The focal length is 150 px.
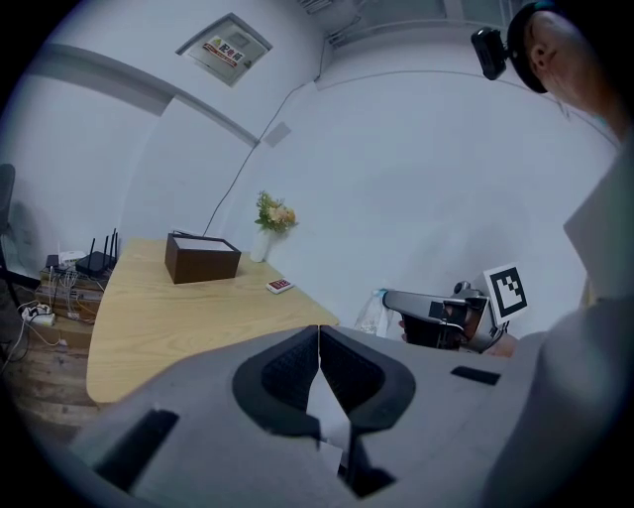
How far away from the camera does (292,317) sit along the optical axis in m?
0.411

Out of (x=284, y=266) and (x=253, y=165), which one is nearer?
(x=284, y=266)

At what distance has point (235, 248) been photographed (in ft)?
1.548

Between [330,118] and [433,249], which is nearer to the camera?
[433,249]

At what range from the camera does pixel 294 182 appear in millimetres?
763

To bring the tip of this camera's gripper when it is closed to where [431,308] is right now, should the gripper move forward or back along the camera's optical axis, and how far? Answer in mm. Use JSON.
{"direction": "forward", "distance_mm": 42}

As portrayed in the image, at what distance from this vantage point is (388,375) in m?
0.048

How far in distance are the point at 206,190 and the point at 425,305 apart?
3.933ft

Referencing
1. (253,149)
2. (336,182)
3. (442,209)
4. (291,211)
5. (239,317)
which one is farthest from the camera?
(253,149)

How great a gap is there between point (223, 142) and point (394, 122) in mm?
1011

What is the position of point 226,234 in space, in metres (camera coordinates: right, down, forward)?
(-0.686, -0.137, 1.022)

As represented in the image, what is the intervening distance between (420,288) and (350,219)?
1.097ft

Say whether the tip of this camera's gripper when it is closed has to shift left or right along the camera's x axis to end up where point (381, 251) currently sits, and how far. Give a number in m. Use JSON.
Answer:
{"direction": "right", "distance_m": 0.202}

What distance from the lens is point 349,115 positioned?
25.28 inches

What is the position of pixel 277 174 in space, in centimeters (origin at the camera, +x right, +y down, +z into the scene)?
(-25.0, -49.9, 86.7)

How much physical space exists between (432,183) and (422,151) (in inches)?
5.71

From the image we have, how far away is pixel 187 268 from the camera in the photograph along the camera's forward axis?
31.6 cm

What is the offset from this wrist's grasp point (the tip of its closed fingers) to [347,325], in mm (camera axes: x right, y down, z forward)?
(94, 198, 370)

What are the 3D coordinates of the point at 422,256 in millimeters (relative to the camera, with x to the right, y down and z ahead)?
(313, 11, 393)

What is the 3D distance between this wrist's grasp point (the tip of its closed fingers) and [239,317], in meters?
0.298

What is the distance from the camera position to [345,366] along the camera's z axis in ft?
0.249

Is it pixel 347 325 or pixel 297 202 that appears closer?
pixel 347 325

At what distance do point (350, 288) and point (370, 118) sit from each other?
2.611ft

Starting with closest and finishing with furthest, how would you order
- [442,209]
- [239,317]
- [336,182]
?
[239,317] < [442,209] < [336,182]

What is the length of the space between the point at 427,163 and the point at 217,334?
771mm

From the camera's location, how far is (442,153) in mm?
378

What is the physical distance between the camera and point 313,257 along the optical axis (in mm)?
611
